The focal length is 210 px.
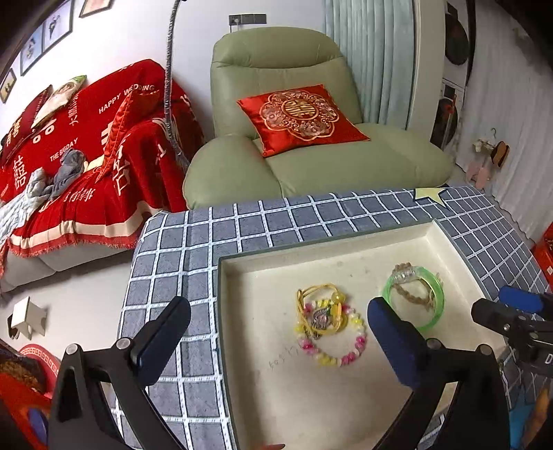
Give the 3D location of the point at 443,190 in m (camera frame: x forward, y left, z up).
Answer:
(0.351, -0.353, 0.100)

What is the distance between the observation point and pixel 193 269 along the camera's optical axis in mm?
245

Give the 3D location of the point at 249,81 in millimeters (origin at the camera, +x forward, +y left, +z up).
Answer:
(805, 138, 728)

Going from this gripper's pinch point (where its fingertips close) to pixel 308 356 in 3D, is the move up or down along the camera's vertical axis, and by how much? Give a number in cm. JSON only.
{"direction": "down", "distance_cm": 7.1}

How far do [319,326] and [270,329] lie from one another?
47 millimetres

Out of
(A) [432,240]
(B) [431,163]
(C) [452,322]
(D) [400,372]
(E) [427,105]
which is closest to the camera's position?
(D) [400,372]

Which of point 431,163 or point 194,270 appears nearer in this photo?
point 194,270

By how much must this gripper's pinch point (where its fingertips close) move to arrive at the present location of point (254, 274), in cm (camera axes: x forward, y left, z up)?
(10.3, 2.6, -0.7)

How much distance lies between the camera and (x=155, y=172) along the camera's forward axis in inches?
23.51

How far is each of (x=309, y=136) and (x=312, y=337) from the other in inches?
26.61

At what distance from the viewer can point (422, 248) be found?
0.249 m

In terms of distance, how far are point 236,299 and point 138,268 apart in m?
0.151

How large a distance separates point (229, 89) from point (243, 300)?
98.1 cm

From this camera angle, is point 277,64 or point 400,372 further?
point 277,64

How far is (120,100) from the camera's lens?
77.9 centimetres

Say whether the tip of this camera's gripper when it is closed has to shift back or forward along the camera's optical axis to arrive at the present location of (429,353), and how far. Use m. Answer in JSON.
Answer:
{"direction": "back", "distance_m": 0.075}

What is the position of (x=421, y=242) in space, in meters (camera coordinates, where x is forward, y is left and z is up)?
(0.257, -0.205, -0.008)

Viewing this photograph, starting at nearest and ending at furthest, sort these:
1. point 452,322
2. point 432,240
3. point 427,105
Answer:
point 452,322 < point 432,240 < point 427,105

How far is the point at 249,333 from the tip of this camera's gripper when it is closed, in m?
0.084

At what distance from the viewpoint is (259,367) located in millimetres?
163

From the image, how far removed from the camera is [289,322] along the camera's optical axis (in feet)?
0.634

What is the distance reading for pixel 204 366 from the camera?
0.165m

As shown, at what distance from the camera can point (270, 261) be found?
22.9 centimetres

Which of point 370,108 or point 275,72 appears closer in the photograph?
point 275,72

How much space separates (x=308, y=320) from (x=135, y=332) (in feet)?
0.610

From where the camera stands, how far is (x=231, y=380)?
139 millimetres

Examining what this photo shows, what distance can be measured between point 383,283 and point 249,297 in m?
0.148
